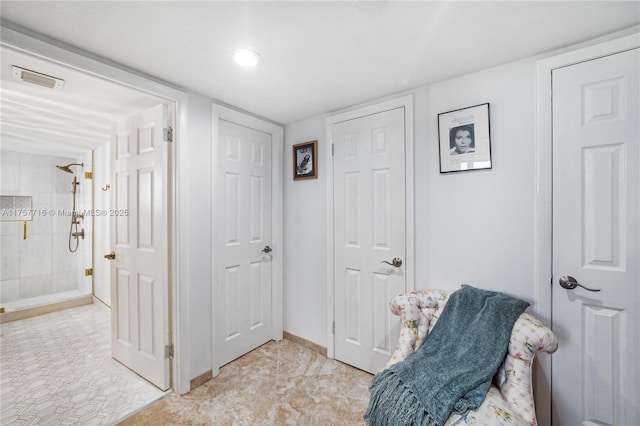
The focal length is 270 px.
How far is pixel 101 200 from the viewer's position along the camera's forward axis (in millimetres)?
3582

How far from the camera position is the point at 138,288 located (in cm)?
215

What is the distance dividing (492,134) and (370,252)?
1181 mm

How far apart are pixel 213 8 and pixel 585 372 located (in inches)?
102

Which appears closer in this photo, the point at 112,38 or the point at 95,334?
the point at 112,38

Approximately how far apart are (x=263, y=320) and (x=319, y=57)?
2351 millimetres

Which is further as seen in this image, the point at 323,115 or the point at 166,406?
the point at 323,115

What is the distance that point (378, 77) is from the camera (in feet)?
6.10

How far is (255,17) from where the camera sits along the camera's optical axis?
1.27 metres

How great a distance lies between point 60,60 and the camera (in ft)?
4.73

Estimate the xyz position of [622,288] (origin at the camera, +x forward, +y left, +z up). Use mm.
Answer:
(1375, -1525, -381)

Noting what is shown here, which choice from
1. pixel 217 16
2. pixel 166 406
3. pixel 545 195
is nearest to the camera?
pixel 217 16

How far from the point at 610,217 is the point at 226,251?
8.26ft

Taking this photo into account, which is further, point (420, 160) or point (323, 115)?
point (323, 115)

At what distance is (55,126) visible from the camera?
9.10ft

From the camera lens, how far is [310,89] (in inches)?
80.2

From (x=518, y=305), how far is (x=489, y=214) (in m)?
0.56

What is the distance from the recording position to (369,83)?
195 cm

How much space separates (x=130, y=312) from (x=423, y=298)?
2.28m

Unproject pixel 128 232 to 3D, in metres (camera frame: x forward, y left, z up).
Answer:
(2.23, 1.57, -0.16)

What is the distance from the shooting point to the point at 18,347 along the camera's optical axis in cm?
261

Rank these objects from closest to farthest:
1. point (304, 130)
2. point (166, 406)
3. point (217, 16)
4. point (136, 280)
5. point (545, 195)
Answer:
point (217, 16) → point (545, 195) → point (166, 406) → point (136, 280) → point (304, 130)

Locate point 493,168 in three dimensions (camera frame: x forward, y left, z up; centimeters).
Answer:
(172, -110, 28)
